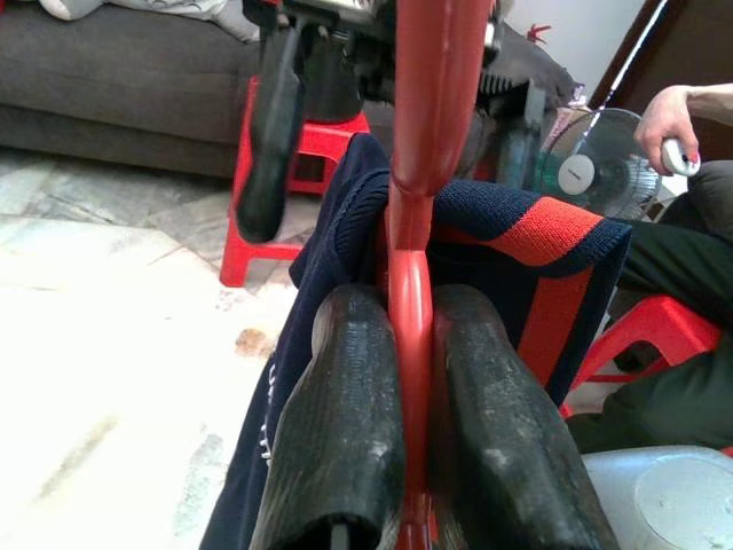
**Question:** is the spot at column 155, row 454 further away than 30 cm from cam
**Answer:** Yes.

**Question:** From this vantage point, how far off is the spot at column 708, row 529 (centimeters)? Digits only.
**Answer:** 23.0

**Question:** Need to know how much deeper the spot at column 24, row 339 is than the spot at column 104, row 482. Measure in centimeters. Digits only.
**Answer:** 13.6

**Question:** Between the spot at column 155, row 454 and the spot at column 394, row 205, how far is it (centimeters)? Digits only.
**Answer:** 85.8

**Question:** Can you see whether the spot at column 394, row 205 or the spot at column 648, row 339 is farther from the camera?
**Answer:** spot at column 648, row 339

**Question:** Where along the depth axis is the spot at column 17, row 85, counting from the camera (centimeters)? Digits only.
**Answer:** 104.1

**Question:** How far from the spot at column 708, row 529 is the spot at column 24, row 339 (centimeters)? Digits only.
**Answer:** 104.3

